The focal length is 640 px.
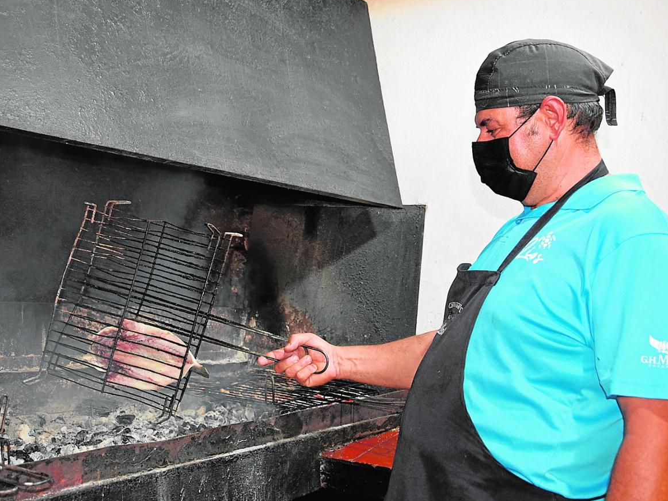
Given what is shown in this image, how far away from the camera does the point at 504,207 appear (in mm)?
3368

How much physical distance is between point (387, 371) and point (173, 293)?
1463 mm

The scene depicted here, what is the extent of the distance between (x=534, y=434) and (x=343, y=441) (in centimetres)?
154

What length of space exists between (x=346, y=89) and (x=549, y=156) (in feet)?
5.70

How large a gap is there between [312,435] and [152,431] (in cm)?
64

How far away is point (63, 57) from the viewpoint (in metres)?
2.03

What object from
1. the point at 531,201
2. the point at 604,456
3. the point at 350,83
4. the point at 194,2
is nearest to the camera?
the point at 604,456

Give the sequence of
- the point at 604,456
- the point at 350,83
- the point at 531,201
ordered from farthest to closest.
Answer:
the point at 350,83 > the point at 531,201 > the point at 604,456

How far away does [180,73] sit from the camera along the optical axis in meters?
2.40

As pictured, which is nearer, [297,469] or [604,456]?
[604,456]

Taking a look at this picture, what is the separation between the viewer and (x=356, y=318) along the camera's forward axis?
3709 mm

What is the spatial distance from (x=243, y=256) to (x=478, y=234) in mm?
1421

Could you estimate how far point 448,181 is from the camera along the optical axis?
360 centimetres

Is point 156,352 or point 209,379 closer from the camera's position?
point 156,352

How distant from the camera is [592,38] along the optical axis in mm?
3192

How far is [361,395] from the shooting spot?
3.18 m

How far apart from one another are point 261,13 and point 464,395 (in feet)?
6.63

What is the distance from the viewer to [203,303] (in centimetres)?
325

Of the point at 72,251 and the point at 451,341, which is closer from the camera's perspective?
the point at 451,341

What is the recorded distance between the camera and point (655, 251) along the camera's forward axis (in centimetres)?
129

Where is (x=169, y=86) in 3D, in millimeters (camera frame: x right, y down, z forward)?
(-602, -597, 2344)

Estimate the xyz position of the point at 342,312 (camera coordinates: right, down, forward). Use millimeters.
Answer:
(52, 359, 3725)

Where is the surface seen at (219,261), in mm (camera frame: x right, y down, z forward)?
(-655, 64, 3667)
